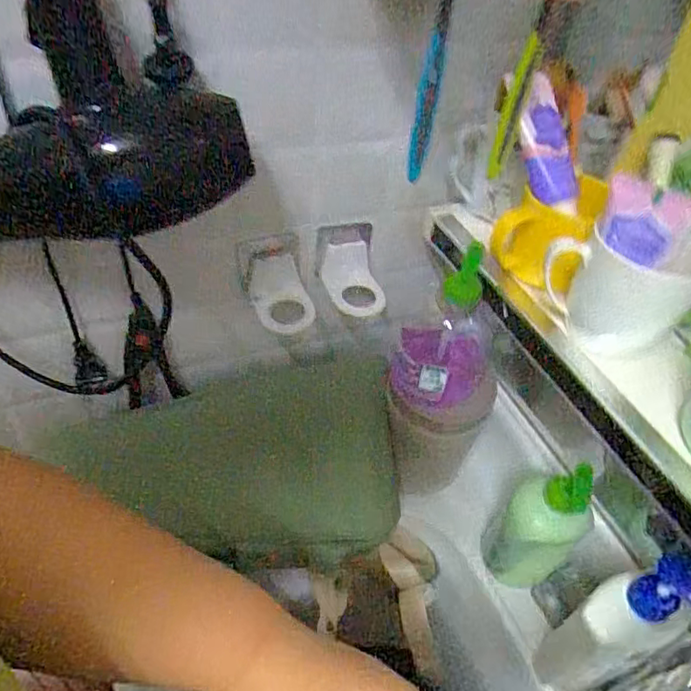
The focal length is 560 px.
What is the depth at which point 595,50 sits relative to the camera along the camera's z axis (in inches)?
17.15

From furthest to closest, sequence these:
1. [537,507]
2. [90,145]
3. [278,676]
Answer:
[537,507], [90,145], [278,676]

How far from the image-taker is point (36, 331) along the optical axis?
481mm

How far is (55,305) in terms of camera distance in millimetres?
480

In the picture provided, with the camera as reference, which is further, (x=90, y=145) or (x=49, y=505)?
(x=90, y=145)

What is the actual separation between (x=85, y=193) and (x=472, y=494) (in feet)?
1.58

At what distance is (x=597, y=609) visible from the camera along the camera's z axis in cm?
44.2

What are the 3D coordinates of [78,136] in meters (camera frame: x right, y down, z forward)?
(-0.161, -0.126, 0.340)

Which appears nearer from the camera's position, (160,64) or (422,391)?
(160,64)

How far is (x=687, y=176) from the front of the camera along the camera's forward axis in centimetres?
37.9

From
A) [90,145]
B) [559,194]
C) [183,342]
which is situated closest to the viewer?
[90,145]

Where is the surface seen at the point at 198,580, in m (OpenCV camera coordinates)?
(-0.079, 0.126, 0.301)

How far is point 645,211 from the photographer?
339 millimetres

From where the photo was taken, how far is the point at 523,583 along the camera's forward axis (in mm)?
550

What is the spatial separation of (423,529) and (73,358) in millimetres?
399

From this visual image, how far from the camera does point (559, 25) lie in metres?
0.40

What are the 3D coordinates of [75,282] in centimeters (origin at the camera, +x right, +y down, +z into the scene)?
(-22.5, -5.3, 47.0)

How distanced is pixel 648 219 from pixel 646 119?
0.12 metres

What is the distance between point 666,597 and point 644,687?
112mm

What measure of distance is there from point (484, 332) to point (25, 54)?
0.40 meters

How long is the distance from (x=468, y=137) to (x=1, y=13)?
1.154 feet

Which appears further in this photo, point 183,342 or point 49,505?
point 183,342

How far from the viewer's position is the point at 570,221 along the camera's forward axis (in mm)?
406
